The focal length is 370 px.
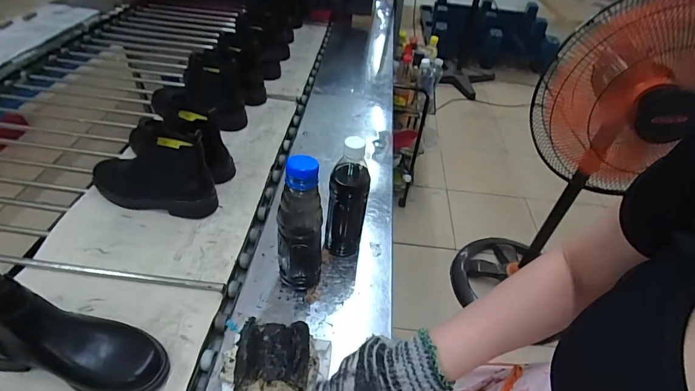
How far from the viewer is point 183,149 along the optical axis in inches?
24.51

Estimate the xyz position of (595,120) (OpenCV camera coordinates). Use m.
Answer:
(0.576, -0.174, 0.869)

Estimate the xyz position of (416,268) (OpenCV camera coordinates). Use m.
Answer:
(0.279, 0.293, 1.513)

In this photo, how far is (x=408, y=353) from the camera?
37.8cm

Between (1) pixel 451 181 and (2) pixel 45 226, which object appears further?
(1) pixel 451 181

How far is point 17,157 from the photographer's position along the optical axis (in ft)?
2.598

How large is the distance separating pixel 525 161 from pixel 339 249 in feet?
5.570

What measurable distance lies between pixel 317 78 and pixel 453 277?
3.100ft

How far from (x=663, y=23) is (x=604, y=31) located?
9.8cm

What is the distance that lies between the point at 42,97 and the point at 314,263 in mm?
931

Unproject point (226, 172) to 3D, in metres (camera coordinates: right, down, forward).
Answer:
(-0.251, -0.049, 0.777)

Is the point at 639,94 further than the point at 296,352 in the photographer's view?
Yes

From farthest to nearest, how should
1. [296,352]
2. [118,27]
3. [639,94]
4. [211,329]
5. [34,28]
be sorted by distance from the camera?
[118,27] > [34,28] > [639,94] > [211,329] > [296,352]

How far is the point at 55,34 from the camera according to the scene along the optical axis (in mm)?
1177

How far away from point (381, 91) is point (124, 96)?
2.296ft

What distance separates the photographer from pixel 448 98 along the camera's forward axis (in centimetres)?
242.9

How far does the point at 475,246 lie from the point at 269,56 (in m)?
1.103

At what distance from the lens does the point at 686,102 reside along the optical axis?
2.400ft

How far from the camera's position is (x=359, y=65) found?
1.201 m

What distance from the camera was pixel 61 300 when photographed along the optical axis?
0.572 meters

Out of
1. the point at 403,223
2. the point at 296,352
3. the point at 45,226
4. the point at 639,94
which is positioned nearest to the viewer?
the point at 296,352

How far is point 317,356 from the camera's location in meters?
0.484

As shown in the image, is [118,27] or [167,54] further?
[118,27]
